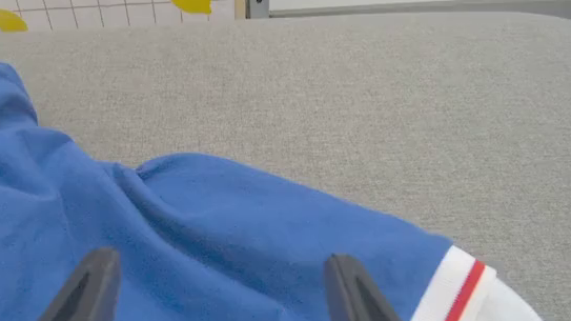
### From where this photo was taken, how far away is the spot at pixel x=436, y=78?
38.1 cm

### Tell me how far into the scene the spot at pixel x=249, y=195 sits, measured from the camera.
23.8 cm

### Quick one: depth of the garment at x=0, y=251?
17.2 cm

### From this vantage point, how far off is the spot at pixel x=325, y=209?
22.8 cm

